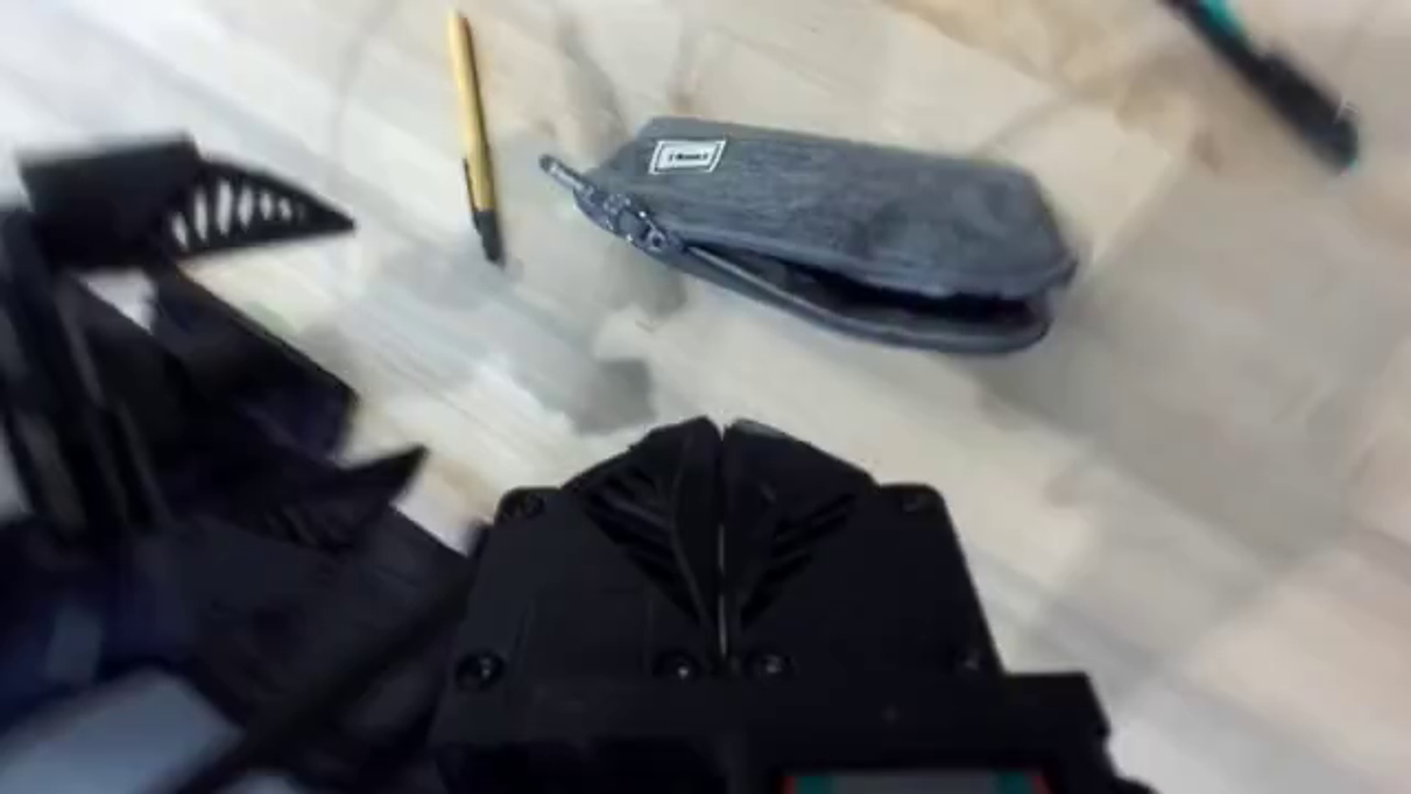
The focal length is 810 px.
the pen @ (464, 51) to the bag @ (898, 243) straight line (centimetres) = 29.0
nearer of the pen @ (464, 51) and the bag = bag
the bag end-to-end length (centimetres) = 22.6
